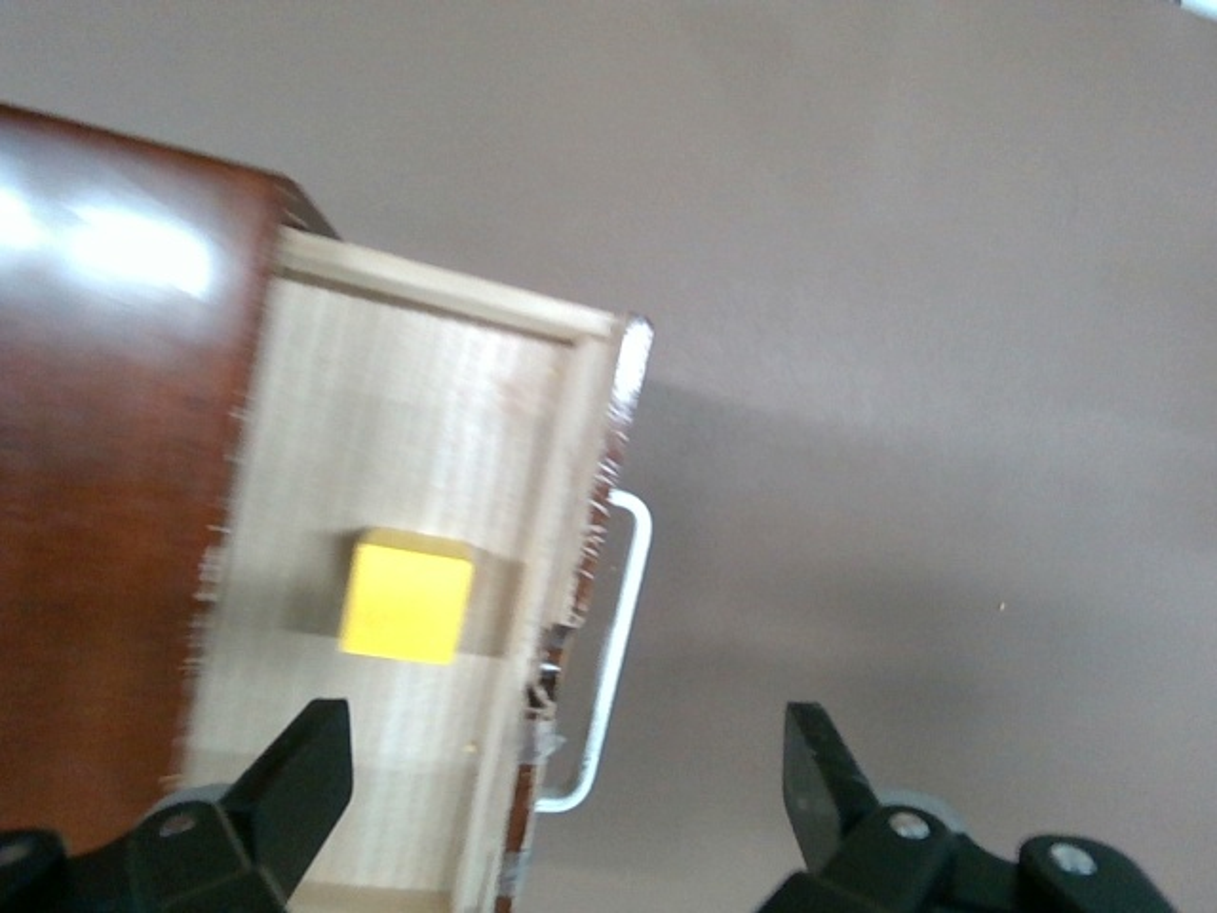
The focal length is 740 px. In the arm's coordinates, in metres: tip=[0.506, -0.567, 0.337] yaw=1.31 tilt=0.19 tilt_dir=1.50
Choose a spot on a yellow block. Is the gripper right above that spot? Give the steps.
Yellow block: pixel (407, 588)
Going straight down, the gripper lands at: (515, 569)
Error right in the picture ≈ -0.050 m
Error up in the picture ≈ 0.001 m
Picture right, in the arm's axes = (cos(yaw), sin(yaw)) = (cos(1.31), sin(1.31)) = (0.258, 0.966)
Picture up, in the arm's axes = (-sin(yaw), cos(yaw)) = (-0.966, 0.258)
Move = error right · picture right + error up · picture up = -0.050 · (0.258, 0.966) + 0.001 · (-0.966, 0.258) = (-0.014, -0.048) m
Goal = tip + move = (0.506, -0.567) + (-0.014, -0.048) = (0.492, -0.615) m
Length of the move = √((-0.014)² + (-0.048)²) = 0.050 m
Lined up (within 0.02 m)? 0.050 ≥ 0.02, so no
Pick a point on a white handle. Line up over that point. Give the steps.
White handle: pixel (563, 797)
Going straight down, the gripper lands at: (515, 569)
Error right in the picture ≈ 0.036 m
Error up in the picture ≈ -0.191 m
Picture right, in the arm's axes = (cos(yaw), sin(yaw)) = (cos(1.31), sin(1.31)) = (0.258, 0.966)
Picture up, in the arm's axes = (-sin(yaw), cos(yaw)) = (-0.966, 0.258)
Move = error right · picture right + error up · picture up = 0.036 · (0.258, 0.966) + (-0.191) · (-0.966, 0.258) = (0.194, -0.015) m
Goal = tip + move = (0.506, -0.567) + (0.194, -0.015) = (0.700, -0.582) m
Length of the move = √(0.194² + (-0.015)²) = 0.195 m
Lined up to begin with (within 0.02 m)? 0.195 ≥ 0.02, so no
